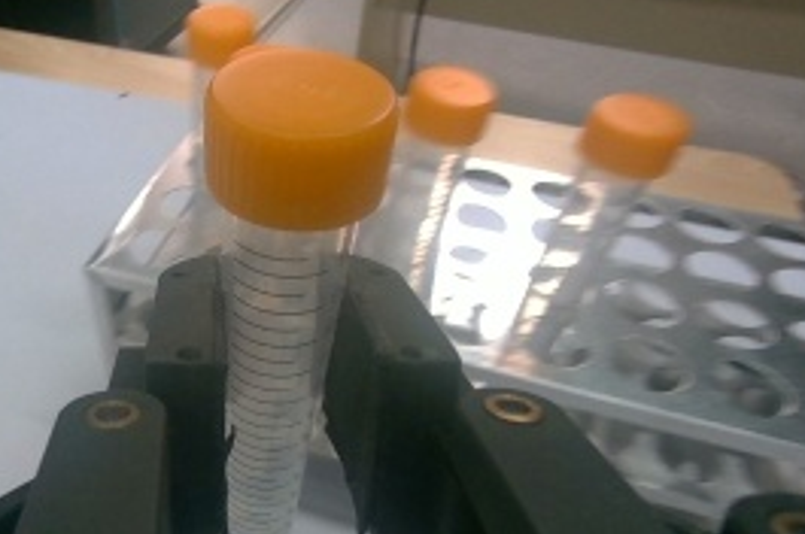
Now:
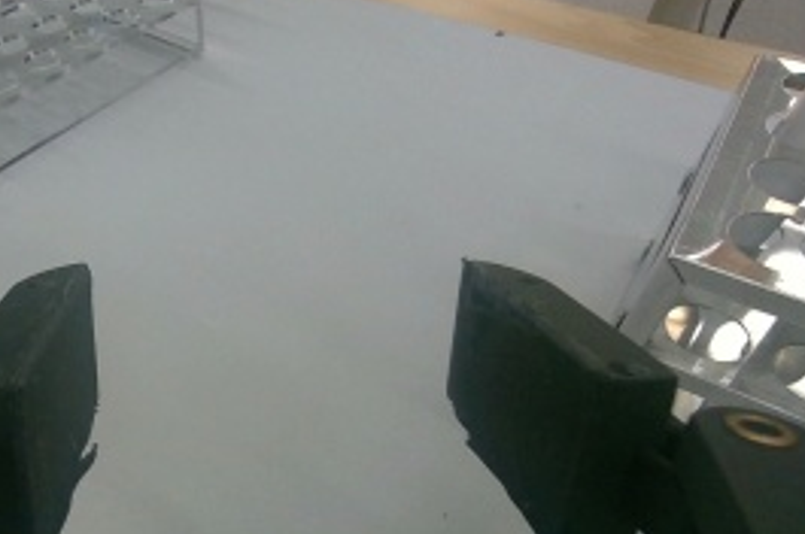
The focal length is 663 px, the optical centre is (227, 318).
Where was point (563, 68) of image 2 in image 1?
[168, 119]
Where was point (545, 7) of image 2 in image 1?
[181, 66]
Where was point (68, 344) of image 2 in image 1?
on the gripper
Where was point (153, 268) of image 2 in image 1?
out of view
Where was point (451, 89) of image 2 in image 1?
[74, 146]
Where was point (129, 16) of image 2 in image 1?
out of view
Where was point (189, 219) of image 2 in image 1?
out of view
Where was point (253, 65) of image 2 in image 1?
out of view
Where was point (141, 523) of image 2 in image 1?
out of view
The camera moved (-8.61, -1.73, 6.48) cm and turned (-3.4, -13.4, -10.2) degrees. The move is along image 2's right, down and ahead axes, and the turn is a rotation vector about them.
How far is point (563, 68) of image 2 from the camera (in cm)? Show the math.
In image 1: (168, 119)
Lens distortion: small
With the camera's turn undone = (168, 119) rotated by (3.4, 13.4, 10.2) degrees = (365, 79)
Disparity in x = 365 - 563 = -198 px
Pixels from centre = 365 - 227 = 138 px
Depth = (focal length * move right - pixels from centre * move ahead) / disparity = (663 * (-8.61) - 138 * 6.48) / (-198) = (-5708.43 - 894.24) / (-198) = -6602.67 / (-198) = 33.3 cm
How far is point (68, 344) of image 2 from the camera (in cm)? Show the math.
In image 1: it moves with the camera, so can't triangulate
Estimated depth ~ 8.8 cm
